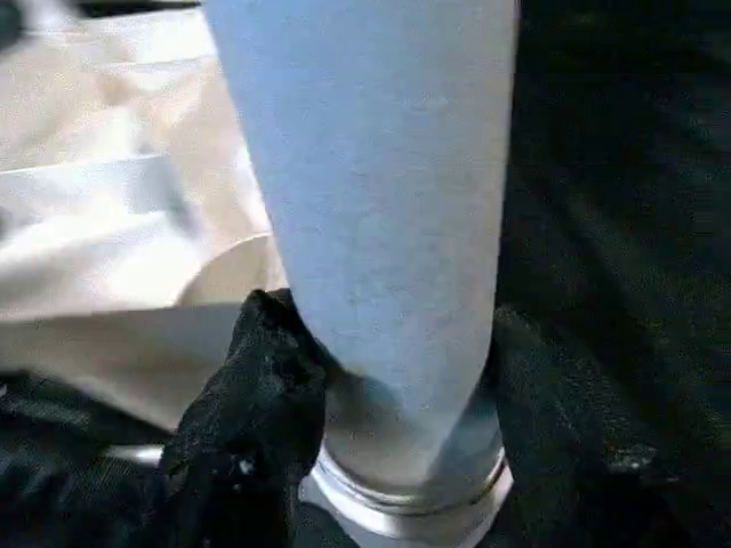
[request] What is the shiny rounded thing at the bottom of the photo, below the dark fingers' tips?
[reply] It is a ring-like silvery rim or collar around the end of the pale cylinder.
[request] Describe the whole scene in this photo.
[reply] A pale, smooth cylindrical part runs down the middle of the view, with a dark finger on each side of its lower end. Cream and white material with folds and edges lies on the left, while the right side is very dark. The picture is somewhat blurry.
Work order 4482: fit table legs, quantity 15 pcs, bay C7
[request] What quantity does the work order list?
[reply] 15 pcs
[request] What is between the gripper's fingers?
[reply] A pale grey cylinder
[request] How far back from the lens is pixel column 316, row 118? (Unit: mm) No need to be exact.
[reply] approximately 60 millimeters
